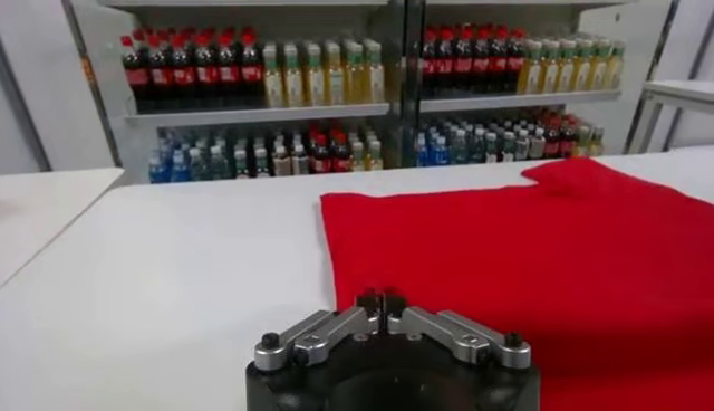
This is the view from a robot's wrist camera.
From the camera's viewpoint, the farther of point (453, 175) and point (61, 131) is point (61, 131).
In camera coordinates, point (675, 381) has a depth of 25.0 centimetres.
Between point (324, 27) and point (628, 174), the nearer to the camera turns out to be point (628, 174).
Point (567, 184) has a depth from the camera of 52.4 centimetres.
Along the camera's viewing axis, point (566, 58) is 141.0 centimetres out.
